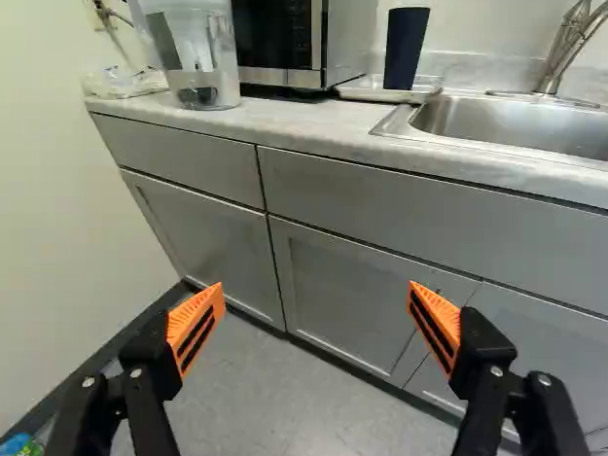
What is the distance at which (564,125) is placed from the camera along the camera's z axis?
52.6 cm

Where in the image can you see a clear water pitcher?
(198,52)

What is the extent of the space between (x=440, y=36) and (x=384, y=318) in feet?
2.737

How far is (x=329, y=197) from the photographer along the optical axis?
1.433 ft

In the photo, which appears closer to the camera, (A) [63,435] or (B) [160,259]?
(A) [63,435]

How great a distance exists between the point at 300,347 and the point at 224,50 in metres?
0.962

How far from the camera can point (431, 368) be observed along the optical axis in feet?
1.993

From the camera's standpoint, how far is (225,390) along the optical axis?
0.815m

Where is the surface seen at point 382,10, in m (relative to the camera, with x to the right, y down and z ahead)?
(0.241, -0.667, 0.710)

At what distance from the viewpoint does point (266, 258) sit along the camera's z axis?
0.675 meters

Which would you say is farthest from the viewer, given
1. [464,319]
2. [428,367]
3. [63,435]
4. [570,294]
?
[428,367]

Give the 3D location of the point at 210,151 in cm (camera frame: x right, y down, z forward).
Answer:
(-20.7, -17.0, 52.6)

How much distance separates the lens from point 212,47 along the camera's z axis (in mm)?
470

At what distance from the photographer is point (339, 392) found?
2.593 feet

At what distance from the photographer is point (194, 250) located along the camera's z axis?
898mm

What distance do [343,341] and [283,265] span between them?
0.348 metres

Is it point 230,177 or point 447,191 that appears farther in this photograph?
point 230,177

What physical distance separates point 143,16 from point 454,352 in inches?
27.08
